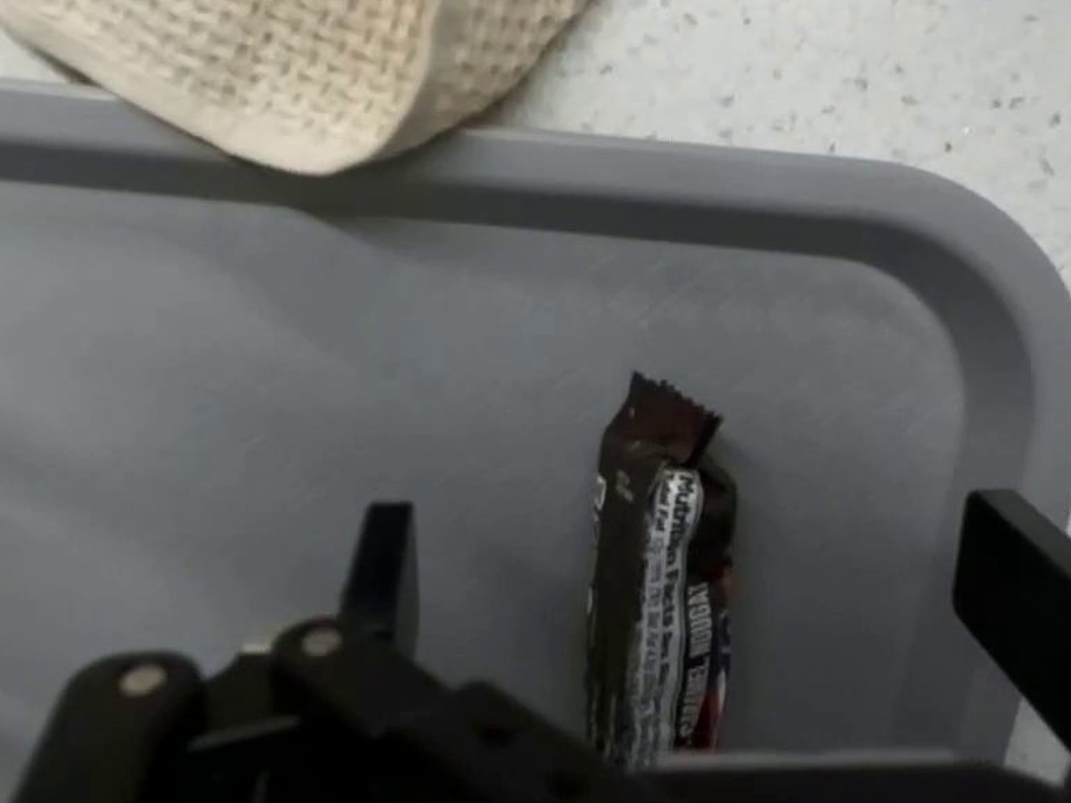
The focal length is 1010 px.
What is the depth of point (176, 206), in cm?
21.0
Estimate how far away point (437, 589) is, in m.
0.23
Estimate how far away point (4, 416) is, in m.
0.22
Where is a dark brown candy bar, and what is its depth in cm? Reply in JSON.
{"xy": [663, 589], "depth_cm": 20.3}
